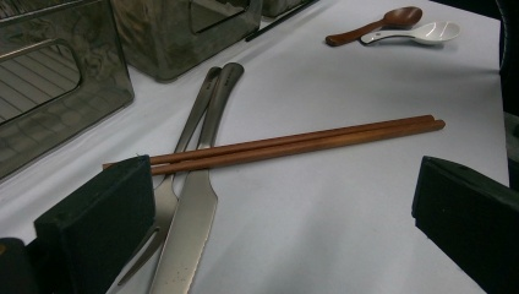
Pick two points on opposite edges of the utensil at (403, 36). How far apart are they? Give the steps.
Actual size ≈ 12.6 cm
Edge pixels: (361, 40), (459, 31)
Apparent size = √((459 − 361)² + (40 − 31)²) = 98 px
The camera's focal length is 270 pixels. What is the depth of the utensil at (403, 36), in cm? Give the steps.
Distance from the camera = focal length × actual size / apparent size = 270 × 12.6 / 98 = 34.7 cm
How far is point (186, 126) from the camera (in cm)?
18.5
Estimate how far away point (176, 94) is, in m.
0.215
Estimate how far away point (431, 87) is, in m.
0.272
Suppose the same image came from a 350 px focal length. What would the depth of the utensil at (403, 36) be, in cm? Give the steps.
Distance from the camera = focal length × actual size / apparent size = 350 × 12.6 / 98 = 45.0 cm
